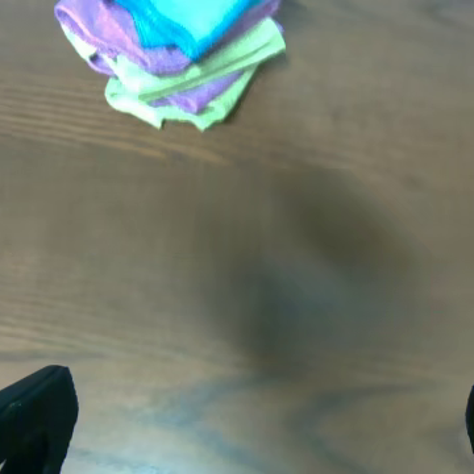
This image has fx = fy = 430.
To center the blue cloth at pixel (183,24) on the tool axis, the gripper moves 6cm to the left and 8cm up.
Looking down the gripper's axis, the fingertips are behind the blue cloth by 28cm.
